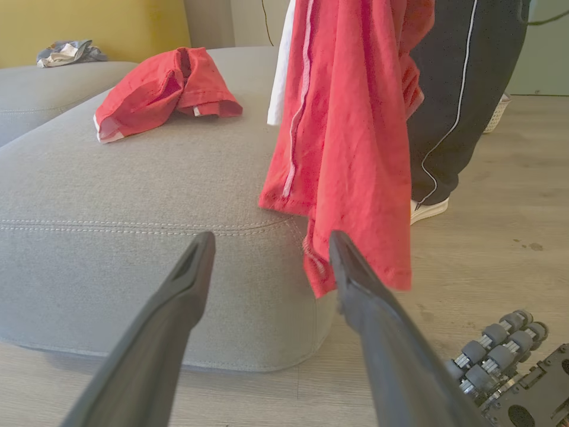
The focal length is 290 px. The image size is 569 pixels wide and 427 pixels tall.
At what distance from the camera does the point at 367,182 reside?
21.6 cm

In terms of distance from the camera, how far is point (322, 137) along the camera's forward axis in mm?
252

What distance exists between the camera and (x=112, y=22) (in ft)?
3.127

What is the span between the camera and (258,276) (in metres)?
0.298

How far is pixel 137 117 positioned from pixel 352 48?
1.010 ft

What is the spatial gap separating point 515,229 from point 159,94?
90.9 centimetres

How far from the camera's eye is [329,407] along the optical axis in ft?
1.508

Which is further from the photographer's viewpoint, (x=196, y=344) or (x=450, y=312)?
(x=450, y=312)

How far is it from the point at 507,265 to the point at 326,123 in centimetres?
68.7

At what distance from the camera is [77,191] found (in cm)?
31.9

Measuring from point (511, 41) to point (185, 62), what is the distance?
1.891 feet

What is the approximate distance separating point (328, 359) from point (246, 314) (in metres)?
0.278

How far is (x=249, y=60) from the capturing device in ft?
2.578

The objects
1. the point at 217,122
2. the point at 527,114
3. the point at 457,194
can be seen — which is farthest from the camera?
the point at 527,114

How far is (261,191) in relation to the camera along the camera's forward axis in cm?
28.9

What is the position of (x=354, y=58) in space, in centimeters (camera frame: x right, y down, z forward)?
(4.8, -10.8, 19.8)

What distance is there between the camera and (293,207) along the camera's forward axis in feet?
0.926

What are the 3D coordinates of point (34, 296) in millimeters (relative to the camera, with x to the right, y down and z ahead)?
(-304, 101, 341)

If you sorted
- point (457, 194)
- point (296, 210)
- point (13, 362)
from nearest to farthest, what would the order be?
point (296, 210) < point (13, 362) < point (457, 194)

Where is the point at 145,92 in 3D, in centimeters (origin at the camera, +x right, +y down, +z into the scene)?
(-18.2, -15.9, 36.9)

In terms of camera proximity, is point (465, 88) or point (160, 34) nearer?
point (465, 88)

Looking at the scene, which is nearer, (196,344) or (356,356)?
(196,344)

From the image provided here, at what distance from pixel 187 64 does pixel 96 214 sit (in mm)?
230
